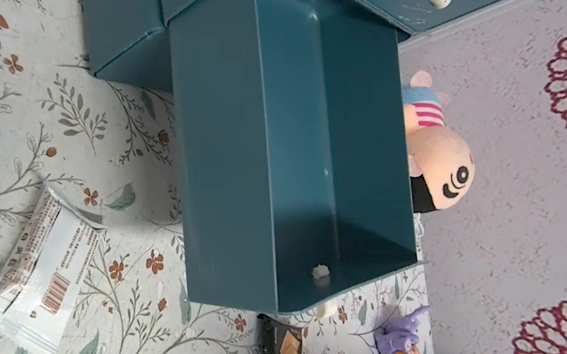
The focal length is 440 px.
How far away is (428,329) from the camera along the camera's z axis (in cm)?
72.4

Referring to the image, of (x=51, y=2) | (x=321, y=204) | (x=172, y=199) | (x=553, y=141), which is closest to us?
(x=51, y=2)

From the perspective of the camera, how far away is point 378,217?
14.75 inches

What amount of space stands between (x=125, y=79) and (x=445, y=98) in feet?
2.186

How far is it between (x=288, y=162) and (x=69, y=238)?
169 mm

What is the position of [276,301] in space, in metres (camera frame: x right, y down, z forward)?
(-0.005, 0.053, 0.206)

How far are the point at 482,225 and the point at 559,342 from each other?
0.554ft

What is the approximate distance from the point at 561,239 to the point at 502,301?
10.7 cm

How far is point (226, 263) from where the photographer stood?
221 mm

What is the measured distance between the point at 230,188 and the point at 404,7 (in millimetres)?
169

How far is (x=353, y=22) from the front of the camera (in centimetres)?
38.2

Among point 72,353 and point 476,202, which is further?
point 476,202

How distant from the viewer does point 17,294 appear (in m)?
0.201

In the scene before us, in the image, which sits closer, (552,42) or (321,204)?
(321,204)

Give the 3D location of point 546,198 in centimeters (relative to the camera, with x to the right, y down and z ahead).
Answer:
(34.6, 3.2, 75.7)

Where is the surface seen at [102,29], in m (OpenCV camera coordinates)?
(-0.119, -0.092, 0.276)

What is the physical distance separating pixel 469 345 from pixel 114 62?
689 millimetres

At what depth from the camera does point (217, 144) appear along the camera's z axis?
0.225 meters

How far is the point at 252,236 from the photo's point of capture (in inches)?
8.41

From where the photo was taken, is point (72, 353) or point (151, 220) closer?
point (72, 353)

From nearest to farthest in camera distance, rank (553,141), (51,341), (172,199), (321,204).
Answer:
(51,341) < (172,199) < (321,204) < (553,141)

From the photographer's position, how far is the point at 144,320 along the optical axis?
283mm

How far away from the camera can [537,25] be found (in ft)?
2.654
